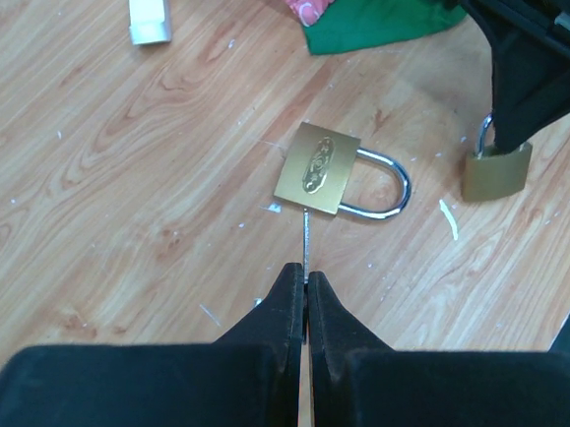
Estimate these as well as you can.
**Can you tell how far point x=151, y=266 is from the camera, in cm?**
~32.4cm

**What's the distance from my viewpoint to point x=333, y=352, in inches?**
~2.9in

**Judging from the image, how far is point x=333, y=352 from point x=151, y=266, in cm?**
~27.3cm

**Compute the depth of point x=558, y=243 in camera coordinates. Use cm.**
~31.2cm

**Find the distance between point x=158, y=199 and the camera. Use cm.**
~34.1cm

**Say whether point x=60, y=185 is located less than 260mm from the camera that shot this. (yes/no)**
No

